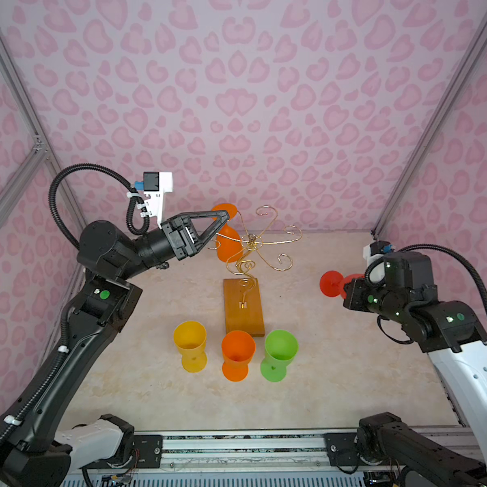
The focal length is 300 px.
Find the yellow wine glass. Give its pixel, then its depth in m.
(190, 337), 0.836 m
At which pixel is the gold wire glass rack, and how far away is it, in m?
(254, 242), 0.768 m
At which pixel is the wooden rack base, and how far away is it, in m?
(243, 313), 0.990 m
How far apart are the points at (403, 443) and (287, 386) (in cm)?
31.6
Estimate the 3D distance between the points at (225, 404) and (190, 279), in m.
0.43
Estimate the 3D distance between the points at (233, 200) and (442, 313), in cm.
80.8
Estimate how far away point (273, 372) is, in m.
0.87
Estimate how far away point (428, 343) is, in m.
0.46
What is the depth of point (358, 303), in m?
0.61
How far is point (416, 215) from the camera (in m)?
1.04
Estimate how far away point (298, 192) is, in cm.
112.8
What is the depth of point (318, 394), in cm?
84.2
